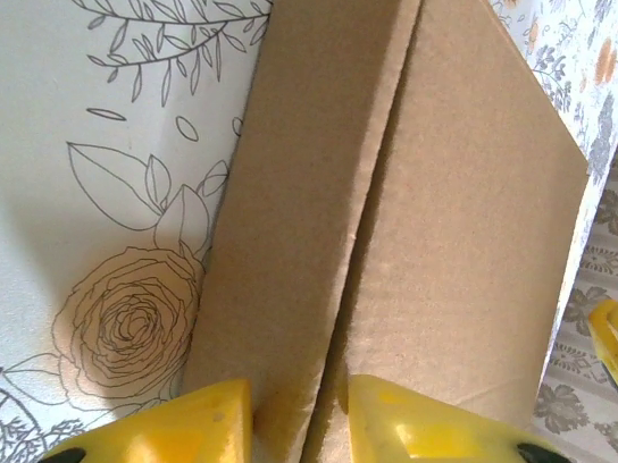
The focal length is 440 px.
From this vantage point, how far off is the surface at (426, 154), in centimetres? The camera is separated from the surface at (426, 154) by 10.2 cm.
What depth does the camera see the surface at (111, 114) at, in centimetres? The surface at (111, 114) has a depth from the camera of 8.8 cm.
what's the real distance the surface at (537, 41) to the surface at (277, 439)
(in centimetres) The surface at (537, 41) and the surface at (277, 439) are 26.8 cm apart.
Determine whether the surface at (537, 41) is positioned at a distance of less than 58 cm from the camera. yes
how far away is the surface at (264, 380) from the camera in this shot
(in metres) The surface at (264, 380) is at a depth of 0.095 m.
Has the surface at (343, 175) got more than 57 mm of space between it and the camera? yes
